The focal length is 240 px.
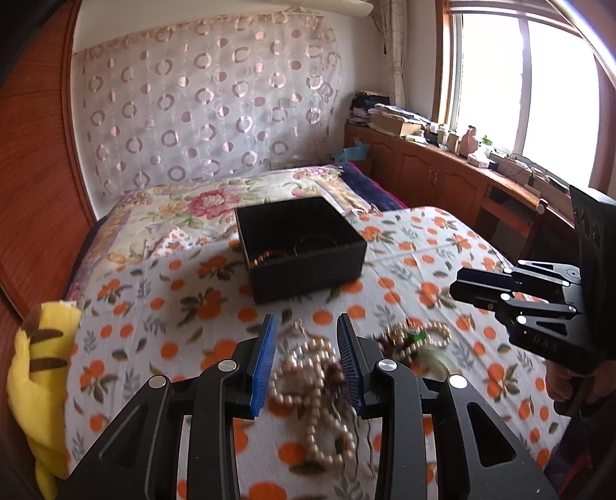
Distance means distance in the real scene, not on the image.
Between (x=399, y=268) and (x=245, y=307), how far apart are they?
202mm

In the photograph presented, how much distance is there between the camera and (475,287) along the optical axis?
150 mm

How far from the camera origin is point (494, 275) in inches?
6.06

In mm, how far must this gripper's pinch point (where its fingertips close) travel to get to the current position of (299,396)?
86

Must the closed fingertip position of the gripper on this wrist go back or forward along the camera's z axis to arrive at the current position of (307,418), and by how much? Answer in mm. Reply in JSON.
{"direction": "forward", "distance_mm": 28}

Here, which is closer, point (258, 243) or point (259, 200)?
point (258, 243)

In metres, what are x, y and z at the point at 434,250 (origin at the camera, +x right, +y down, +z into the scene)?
(0.200, -0.017, 0.335)

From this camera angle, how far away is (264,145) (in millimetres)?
1894

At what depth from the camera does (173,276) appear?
277mm

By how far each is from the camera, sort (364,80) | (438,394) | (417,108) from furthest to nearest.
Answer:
(364,80), (417,108), (438,394)

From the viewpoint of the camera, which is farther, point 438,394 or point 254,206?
point 254,206

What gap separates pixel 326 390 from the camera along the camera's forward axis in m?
0.17

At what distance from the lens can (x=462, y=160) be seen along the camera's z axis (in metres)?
1.15

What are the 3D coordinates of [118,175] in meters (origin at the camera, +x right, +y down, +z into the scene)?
(-1.623, -0.738, 1.441)

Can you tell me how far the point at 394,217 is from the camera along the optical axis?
0.41 m

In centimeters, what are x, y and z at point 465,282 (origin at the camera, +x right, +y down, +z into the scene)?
(12.4, 1.6, 15.7)

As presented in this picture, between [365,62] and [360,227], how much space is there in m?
2.31

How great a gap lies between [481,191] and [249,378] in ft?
4.73

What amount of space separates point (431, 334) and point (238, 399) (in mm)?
222

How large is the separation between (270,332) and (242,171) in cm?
210.9

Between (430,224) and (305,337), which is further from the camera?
(430,224)

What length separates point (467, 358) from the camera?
0.632 feet

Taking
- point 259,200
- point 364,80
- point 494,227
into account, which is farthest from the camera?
point 364,80

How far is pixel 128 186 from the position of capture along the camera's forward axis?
1.54 meters

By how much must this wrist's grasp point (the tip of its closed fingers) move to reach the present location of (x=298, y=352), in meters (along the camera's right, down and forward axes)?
(-0.008, 0.048, 0.075)

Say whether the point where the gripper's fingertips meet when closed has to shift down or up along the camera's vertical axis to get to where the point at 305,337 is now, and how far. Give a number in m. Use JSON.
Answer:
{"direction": "down", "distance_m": 0.038}

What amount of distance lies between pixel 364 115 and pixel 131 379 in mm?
2302
